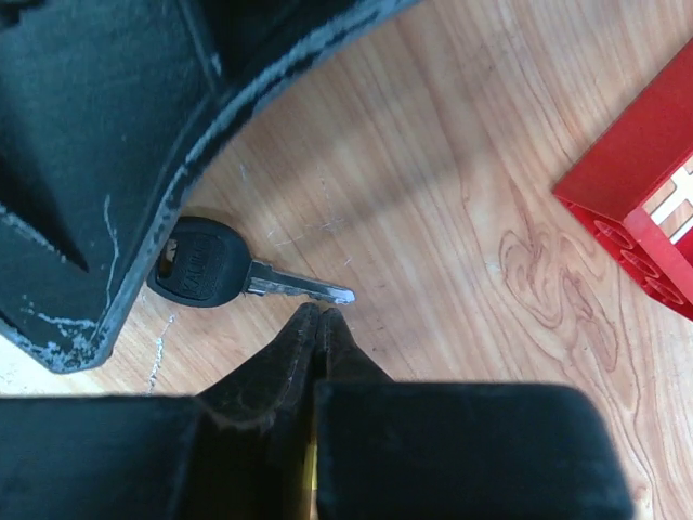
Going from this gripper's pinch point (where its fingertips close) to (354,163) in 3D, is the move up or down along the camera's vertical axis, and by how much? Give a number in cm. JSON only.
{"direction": "up", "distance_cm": 4.5}

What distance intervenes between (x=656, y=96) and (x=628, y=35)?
0.020 m

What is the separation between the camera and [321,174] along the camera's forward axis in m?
0.135

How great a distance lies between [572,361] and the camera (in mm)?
182

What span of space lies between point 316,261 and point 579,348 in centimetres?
11.0

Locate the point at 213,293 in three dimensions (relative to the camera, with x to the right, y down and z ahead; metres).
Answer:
(-0.039, 0.010, 0.137)

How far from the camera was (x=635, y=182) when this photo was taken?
0.125 m

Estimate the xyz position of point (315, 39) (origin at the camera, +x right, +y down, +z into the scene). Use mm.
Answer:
(-4, -25, 53)

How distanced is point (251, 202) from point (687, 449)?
0.228m

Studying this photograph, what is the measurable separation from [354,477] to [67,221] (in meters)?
0.069

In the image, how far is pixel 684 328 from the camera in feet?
0.614

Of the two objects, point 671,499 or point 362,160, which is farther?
point 671,499

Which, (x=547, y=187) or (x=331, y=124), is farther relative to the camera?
(x=547, y=187)

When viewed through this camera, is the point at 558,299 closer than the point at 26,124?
No

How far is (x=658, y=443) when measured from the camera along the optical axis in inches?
8.28

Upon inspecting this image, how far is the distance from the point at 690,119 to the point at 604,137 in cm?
2.3

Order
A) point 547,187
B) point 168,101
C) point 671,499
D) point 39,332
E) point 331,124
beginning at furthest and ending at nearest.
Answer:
point 671,499, point 547,187, point 331,124, point 39,332, point 168,101

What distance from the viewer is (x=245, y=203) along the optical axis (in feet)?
0.440

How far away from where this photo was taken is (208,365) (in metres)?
0.152

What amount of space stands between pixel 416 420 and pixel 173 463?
0.059 ft

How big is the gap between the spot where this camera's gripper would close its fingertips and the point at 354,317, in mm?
13

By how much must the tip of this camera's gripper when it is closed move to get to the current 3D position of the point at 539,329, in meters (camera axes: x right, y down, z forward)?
(0.080, 0.009, 0.024)

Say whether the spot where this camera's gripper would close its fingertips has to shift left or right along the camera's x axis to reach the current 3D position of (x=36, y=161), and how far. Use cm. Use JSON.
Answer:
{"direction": "left", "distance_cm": 3.8}

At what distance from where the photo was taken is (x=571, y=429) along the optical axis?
0.109 ft

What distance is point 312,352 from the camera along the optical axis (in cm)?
10.1

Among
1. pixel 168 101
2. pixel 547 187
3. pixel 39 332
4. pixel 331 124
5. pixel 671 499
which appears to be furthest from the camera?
pixel 671 499

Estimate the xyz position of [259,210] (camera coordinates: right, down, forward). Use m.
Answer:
(-0.026, -0.014, 0.136)
